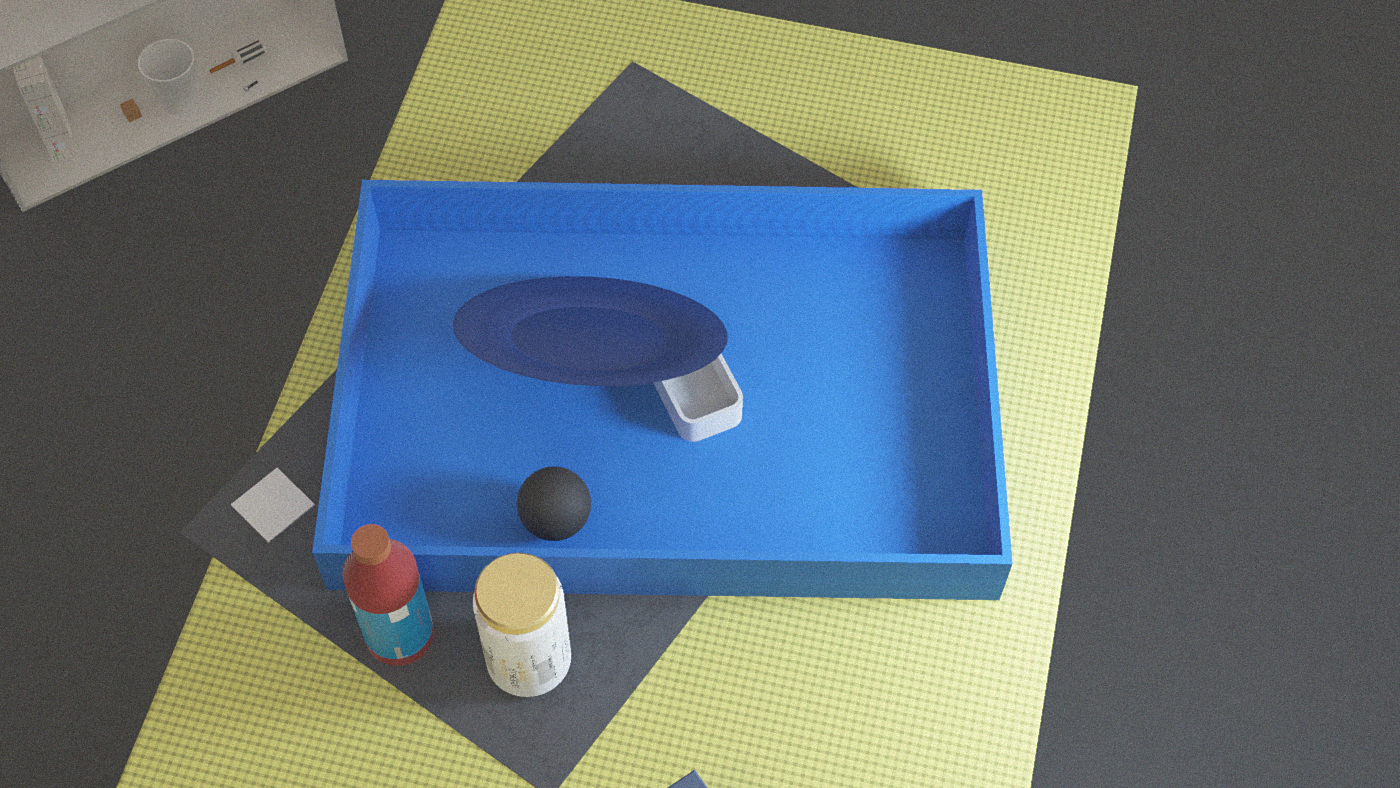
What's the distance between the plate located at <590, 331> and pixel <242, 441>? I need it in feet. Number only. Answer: 3.5
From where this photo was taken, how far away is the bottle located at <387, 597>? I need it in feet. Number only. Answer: 4.9
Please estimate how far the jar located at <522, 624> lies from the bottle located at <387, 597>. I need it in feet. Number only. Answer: 0.4
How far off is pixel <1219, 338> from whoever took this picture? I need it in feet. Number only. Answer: 8.9
